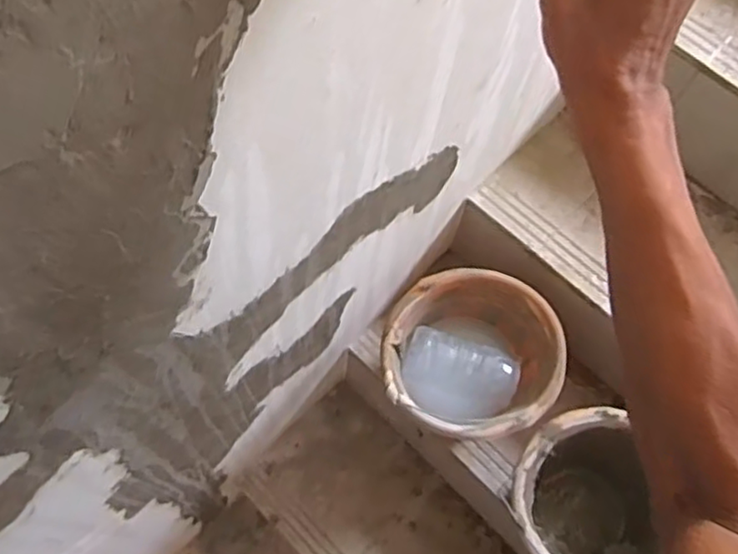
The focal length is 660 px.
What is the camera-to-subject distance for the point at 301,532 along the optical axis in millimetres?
1117

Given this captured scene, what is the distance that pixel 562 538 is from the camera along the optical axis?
97.3 centimetres

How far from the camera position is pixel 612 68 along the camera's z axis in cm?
34.3

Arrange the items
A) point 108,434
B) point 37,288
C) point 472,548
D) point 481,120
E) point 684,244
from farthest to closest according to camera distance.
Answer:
point 472,548, point 481,120, point 108,434, point 37,288, point 684,244

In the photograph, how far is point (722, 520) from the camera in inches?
13.27

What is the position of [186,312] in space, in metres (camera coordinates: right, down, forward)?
(-0.157, 0.030, 0.560)

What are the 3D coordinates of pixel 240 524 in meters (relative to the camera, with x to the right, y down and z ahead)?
(-0.247, 0.476, 1.240)

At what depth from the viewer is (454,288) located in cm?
97.4

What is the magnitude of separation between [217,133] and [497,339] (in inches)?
27.82

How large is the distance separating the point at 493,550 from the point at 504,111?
72.1 centimetres

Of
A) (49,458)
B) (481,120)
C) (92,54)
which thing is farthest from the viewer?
(481,120)

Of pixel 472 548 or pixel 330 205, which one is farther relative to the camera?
pixel 472 548

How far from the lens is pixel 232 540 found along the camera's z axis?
1231 millimetres

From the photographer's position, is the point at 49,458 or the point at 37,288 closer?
the point at 37,288

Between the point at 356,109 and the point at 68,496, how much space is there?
1.528ft

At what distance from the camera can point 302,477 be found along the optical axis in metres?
1.143

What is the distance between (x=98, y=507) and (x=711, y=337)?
65.8cm

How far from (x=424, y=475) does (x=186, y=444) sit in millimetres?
502

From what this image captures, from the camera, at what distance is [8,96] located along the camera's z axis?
291 mm

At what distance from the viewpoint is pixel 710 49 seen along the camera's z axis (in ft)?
3.055

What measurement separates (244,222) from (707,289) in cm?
33.0

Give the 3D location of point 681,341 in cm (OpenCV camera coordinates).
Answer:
(16.2, 3.4, 35.4)

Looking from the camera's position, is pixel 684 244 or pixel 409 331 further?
pixel 409 331
